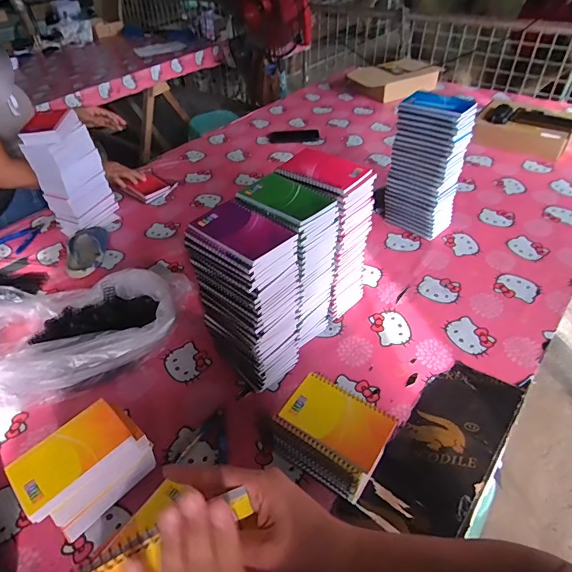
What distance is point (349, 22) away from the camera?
79.29 inches

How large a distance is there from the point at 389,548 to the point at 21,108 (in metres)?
1.300

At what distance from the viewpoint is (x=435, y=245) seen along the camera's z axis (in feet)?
3.129

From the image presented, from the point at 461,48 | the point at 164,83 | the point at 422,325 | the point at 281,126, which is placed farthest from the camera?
the point at 164,83

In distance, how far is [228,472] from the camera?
1.013 ft

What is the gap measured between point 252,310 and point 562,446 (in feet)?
5.176

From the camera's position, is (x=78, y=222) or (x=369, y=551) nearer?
(x=369, y=551)

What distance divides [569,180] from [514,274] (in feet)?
1.707

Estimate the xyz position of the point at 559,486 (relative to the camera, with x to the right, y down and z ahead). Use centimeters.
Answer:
(97.7, 71.7, 144.0)

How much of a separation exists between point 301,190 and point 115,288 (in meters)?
0.457

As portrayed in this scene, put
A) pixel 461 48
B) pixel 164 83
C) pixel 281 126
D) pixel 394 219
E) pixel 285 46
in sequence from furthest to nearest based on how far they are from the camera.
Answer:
pixel 164 83, pixel 285 46, pixel 461 48, pixel 281 126, pixel 394 219

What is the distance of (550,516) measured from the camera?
4.480 ft

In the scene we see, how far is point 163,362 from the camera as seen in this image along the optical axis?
0.739m

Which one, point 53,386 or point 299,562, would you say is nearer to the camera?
point 299,562

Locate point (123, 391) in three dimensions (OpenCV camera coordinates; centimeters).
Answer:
(-27.8, 18.1, 68.8)

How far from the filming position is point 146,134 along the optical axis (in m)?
2.605

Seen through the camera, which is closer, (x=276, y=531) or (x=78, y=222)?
(x=276, y=531)

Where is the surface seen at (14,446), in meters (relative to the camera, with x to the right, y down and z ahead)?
(-0.428, 0.253, 0.634)

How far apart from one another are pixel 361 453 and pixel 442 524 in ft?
0.538

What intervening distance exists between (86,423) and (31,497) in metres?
0.097

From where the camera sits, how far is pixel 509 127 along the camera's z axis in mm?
1240

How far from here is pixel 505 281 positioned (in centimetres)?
85.8

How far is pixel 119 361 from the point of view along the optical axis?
2.200 feet
